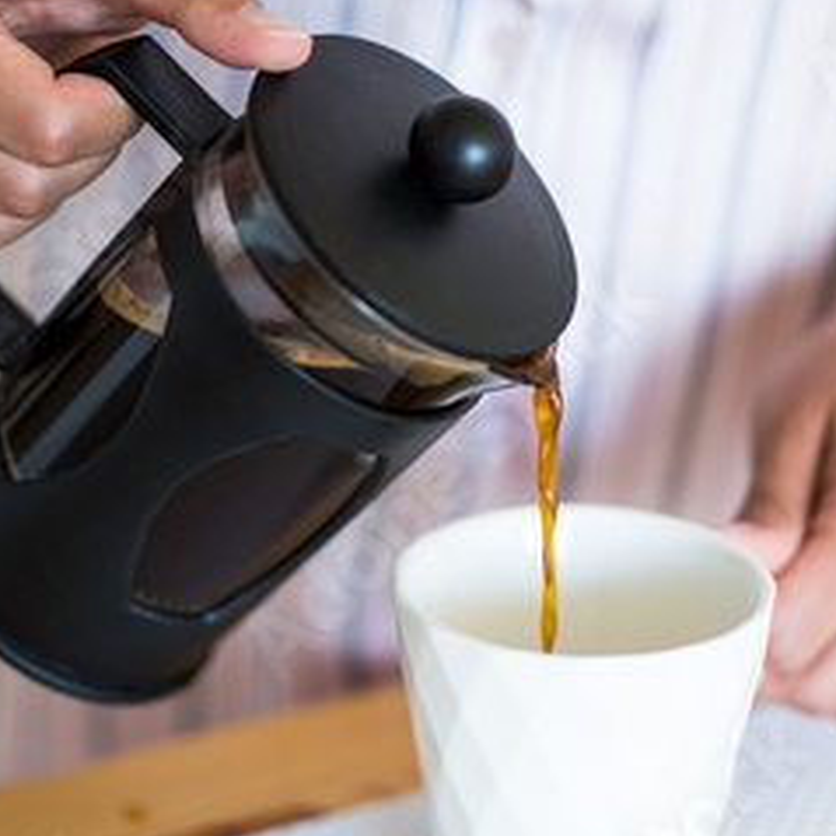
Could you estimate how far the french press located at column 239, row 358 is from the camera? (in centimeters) roughly 66.5 centimeters
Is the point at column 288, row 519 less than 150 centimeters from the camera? yes
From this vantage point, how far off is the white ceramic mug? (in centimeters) roughly 67.9 centimeters
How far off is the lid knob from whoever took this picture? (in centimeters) roughly 63.3 centimeters
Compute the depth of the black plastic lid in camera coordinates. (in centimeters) roughly 64.6 centimeters
